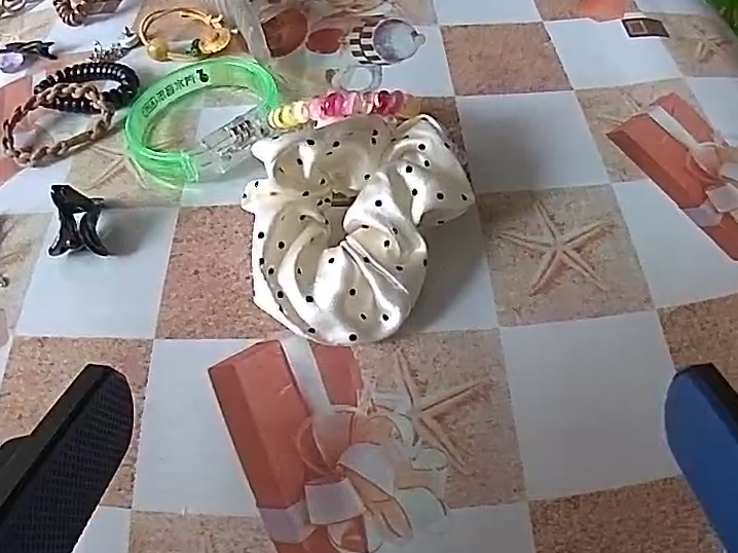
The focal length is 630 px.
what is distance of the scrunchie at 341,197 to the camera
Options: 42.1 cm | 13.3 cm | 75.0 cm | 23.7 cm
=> 23.7 cm
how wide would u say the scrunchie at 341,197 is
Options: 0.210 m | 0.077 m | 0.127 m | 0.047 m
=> 0.077 m
